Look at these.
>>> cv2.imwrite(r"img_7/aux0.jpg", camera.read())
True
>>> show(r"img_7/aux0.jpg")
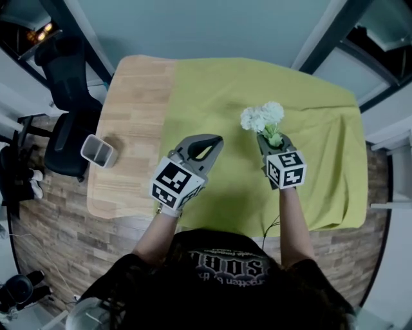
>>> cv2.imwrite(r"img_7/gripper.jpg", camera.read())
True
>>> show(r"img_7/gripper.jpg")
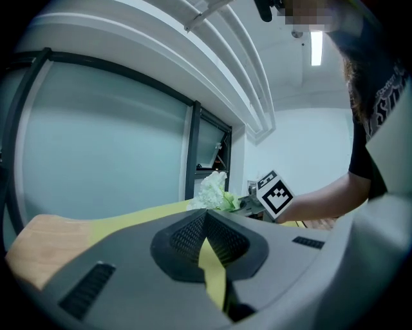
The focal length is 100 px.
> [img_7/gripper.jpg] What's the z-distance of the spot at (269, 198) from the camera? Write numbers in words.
one hundred sixty-four millimetres
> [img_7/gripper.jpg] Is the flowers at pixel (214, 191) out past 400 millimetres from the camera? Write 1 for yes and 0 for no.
0
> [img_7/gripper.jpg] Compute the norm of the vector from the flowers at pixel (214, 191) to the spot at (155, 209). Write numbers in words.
four hundred eighty-one millimetres
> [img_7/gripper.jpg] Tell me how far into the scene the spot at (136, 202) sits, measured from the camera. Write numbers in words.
seven hundred thirteen millimetres
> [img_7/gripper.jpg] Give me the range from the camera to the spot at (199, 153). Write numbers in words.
one thousand four hundred seventy-four millimetres
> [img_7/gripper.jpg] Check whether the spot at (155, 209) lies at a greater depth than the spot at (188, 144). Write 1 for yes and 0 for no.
0
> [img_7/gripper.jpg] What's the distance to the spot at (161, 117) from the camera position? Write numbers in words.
eight hundred forty-nine millimetres
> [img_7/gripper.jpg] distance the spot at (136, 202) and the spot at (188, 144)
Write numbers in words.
seven hundred eighty-two millimetres
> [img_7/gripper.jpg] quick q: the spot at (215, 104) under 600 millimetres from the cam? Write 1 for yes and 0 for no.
0
